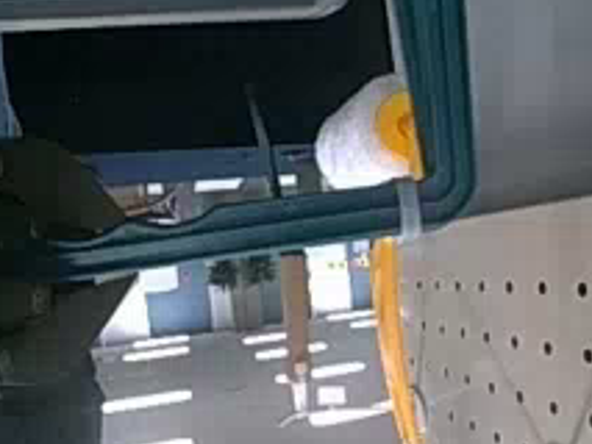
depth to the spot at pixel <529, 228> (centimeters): 27.9
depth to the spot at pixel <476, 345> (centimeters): 33.6
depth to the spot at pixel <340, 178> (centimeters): 27.7
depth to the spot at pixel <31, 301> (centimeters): 12.2
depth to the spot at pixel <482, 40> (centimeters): 37.8
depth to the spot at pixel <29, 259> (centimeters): 12.3
